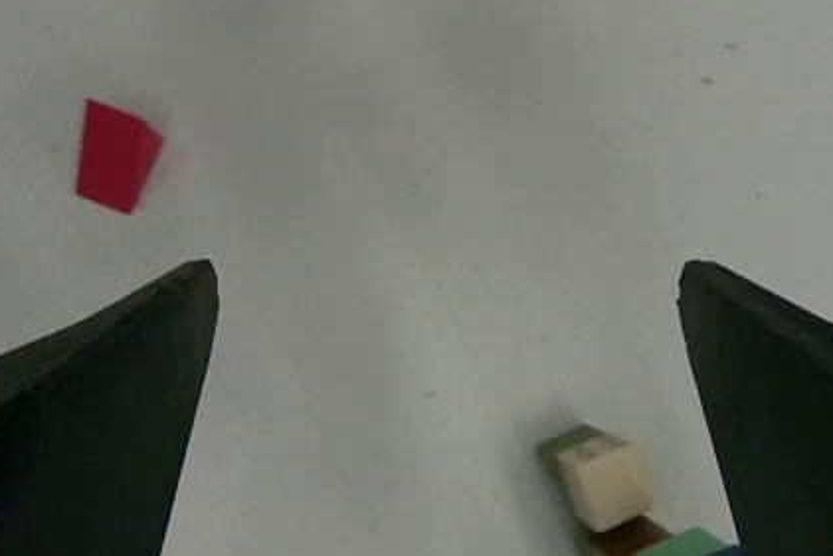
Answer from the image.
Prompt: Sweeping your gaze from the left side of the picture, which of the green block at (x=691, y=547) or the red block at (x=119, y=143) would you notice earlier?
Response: the red block

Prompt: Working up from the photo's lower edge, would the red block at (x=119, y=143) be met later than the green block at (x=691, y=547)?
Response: yes

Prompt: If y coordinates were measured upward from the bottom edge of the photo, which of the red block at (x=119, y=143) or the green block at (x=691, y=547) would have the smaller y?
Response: the green block

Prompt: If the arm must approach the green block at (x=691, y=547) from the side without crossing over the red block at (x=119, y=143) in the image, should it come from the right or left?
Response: right

